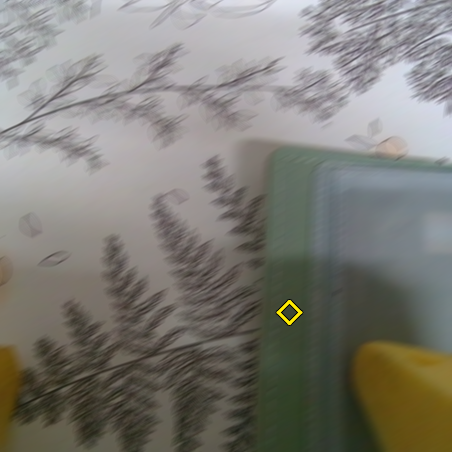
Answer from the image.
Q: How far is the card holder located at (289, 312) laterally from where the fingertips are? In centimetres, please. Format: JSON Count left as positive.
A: {"left_cm": -2.3}
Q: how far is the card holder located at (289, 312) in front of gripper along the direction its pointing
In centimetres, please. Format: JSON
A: {"answer_cm": 0.6}
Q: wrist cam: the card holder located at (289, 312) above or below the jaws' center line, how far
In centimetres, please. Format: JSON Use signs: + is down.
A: {"down_cm": -1.1}
